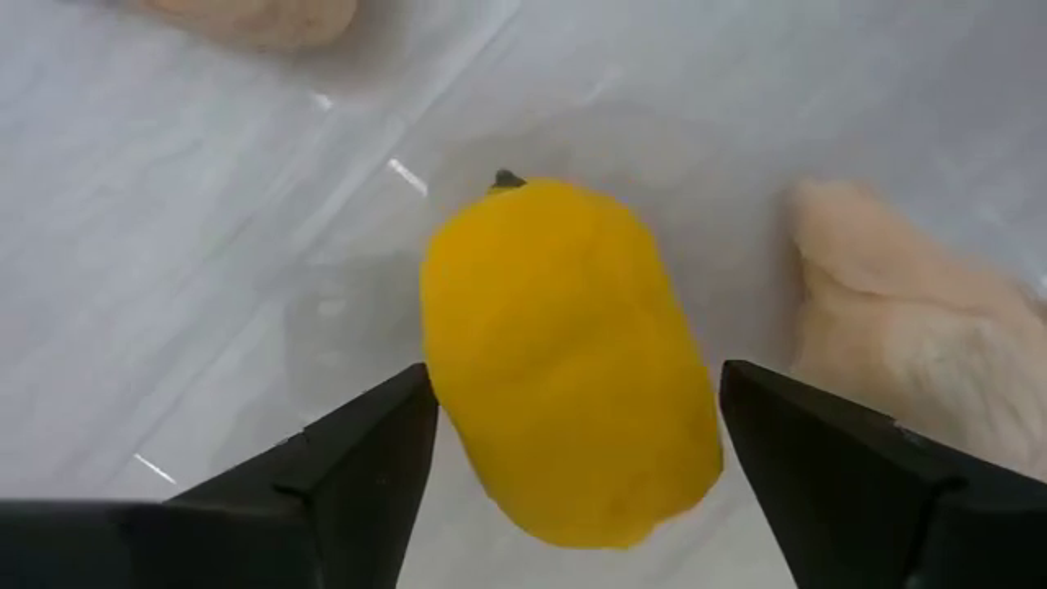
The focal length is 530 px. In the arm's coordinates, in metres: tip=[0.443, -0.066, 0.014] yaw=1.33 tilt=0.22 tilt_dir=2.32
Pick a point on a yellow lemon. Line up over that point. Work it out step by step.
Yellow lemon: pixel (568, 375)
Where the gripper would land: (576, 391)
Error right in the image ~ -0.006 m
Error up in the image ~ 0.010 m
Image right, in the arm's axes = (cos(yaw), sin(yaw)) = (cos(1.33), sin(1.33)) = (0.238, 0.971)
Image up, in the arm's axes = (-sin(yaw), cos(yaw)) = (-0.971, 0.238)
Move = error right * image right + error up * image up = -0.006 * (0.238, 0.971) + 0.010 * (-0.971, 0.238) = (-0.011, -0.003) m
Goal = tip + move = (0.443, -0.066) + (-0.011, -0.003) = (0.432, -0.069) m
Distance to move = sqrt((-0.011)**2 + (-0.003)**2) = 0.011 m
Lined up to begin with (within 0.02 m)? 0.011 < 0.02, so yes
